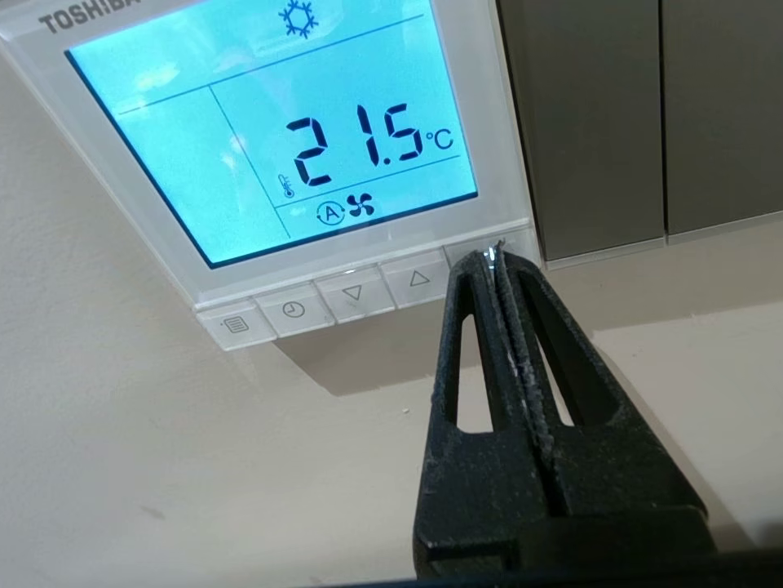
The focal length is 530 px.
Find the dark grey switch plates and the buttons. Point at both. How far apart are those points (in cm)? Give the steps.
Dark grey switch plates: pixel (724, 114), depth ≈ 10.1 cm
Buttons: pixel (351, 291), depth ≈ 12.1 cm
Difference across the image ≈ 8.3 cm
Depth difference = 12.1 - 10.1 = 2.0 cm
Straight-line distance = √(difference across the image² + depth difference²) = √(8.3² + 2.0²) = 8.5 cm
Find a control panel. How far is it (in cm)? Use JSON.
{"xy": [499, 123], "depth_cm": 9.8}
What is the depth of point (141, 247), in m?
0.129
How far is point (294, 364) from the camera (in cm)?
15.7
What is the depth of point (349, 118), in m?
0.097
